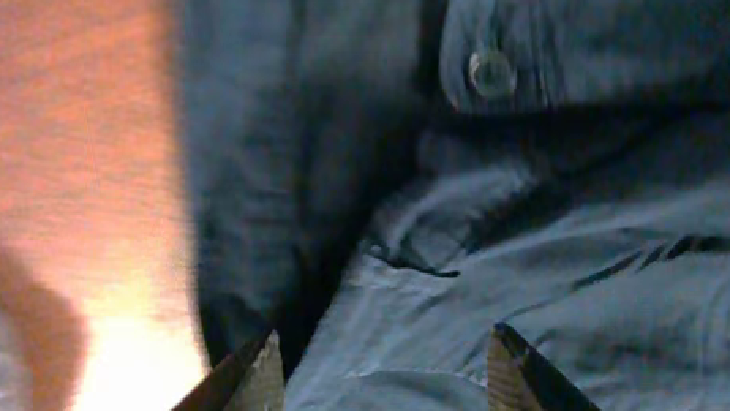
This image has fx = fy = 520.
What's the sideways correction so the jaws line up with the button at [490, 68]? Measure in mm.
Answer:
right 41
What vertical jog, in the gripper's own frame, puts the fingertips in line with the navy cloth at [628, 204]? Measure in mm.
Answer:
down 33
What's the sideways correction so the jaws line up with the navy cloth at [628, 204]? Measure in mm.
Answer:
right 100
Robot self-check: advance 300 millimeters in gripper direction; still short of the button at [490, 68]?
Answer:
no
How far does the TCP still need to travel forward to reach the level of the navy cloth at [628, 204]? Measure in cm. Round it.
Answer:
11
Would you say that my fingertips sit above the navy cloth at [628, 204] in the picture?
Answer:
no
